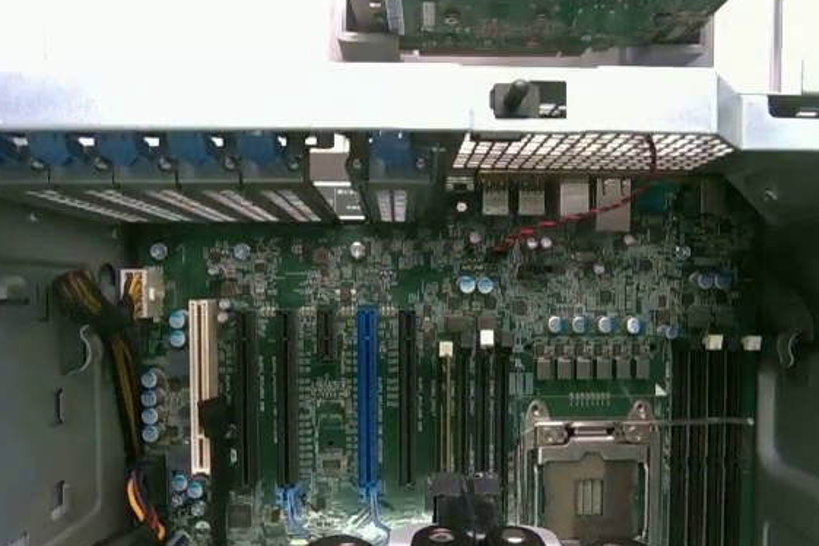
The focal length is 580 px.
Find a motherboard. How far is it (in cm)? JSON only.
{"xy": [507, 342], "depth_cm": 28.0}
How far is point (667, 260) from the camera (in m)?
0.303
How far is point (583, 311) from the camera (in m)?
0.301
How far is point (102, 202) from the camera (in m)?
0.219
